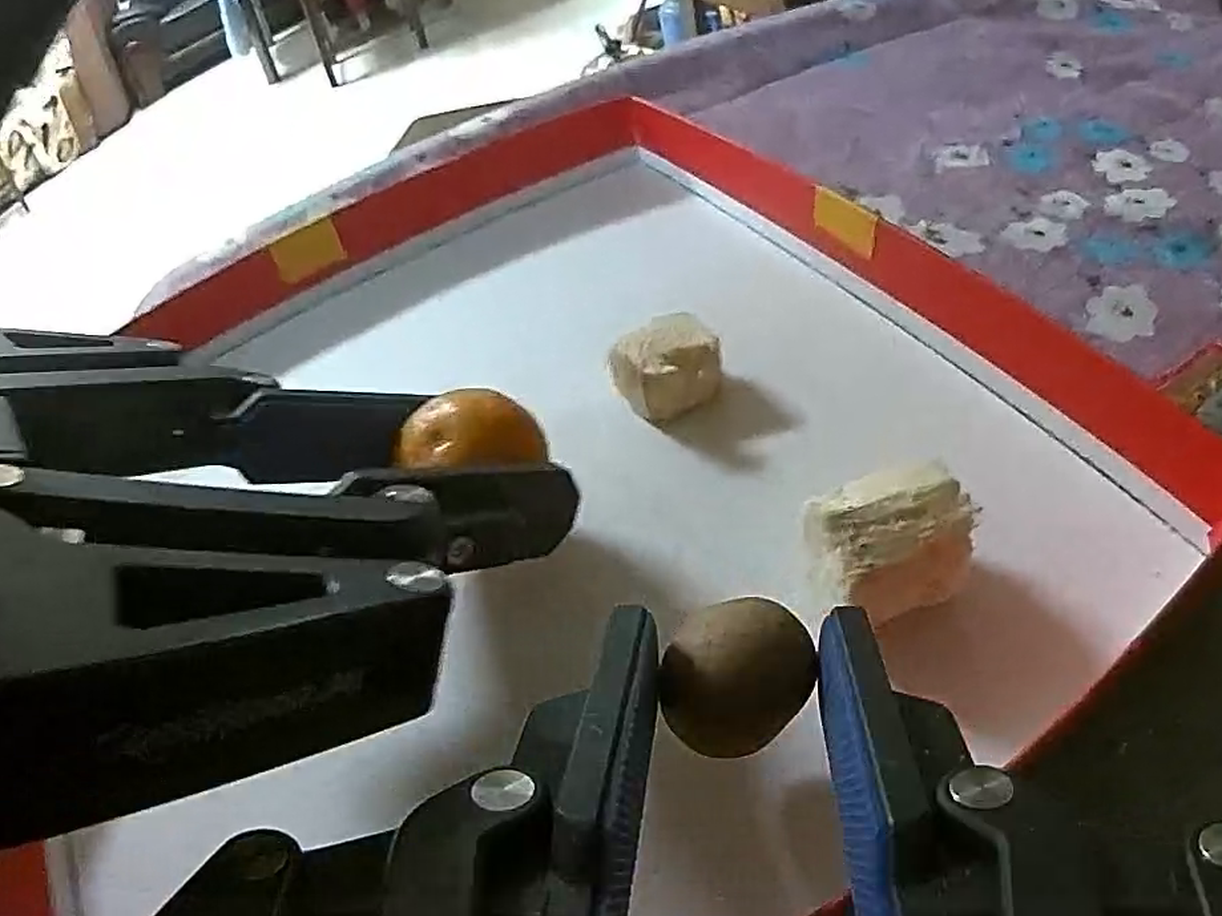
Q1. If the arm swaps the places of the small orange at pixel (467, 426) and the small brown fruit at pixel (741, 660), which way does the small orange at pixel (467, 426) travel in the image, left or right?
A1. right

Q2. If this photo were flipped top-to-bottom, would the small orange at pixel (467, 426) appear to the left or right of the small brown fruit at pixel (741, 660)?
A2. left

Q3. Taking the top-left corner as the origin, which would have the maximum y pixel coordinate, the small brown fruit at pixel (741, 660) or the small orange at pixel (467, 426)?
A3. the small brown fruit

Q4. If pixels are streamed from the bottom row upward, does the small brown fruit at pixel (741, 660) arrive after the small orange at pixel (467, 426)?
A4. no

